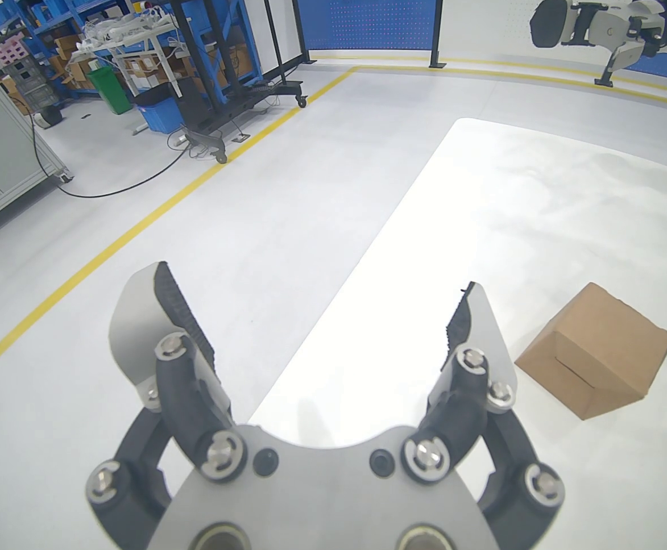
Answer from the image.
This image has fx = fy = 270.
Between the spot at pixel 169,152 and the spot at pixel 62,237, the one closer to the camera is the spot at pixel 62,237.
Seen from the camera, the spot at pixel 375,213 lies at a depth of 139 centimeters.
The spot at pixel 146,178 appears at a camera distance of 190 centimeters.
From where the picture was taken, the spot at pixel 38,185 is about 204 centimeters away.
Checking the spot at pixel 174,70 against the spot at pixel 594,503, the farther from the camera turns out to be the spot at pixel 174,70.
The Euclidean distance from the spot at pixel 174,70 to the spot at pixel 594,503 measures 309 centimeters.
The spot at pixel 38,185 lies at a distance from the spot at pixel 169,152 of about 116 centimeters.
